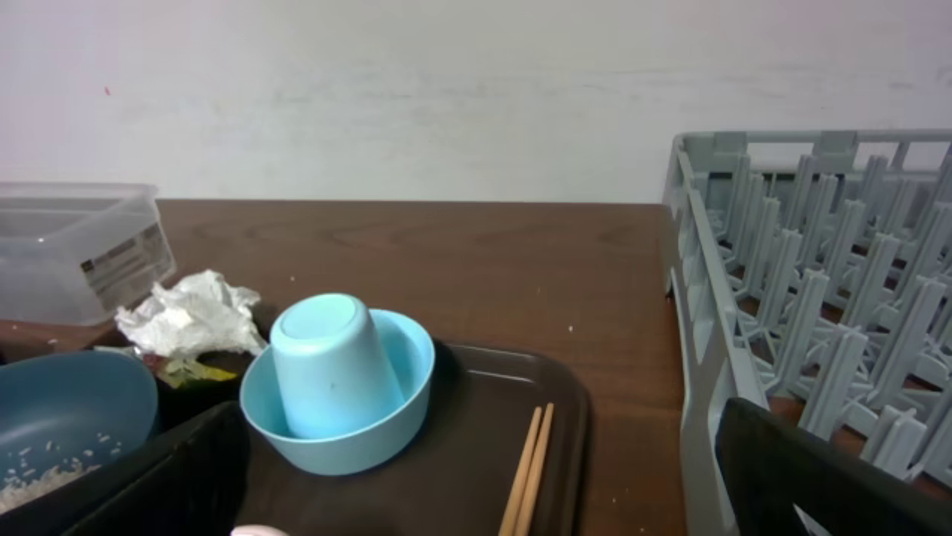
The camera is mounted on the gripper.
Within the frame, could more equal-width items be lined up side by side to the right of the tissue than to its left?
yes
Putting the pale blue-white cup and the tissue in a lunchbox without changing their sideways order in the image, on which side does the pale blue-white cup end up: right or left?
right
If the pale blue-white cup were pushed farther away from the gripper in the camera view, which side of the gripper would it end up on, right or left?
left
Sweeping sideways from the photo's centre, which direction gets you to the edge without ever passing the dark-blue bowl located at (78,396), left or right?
right
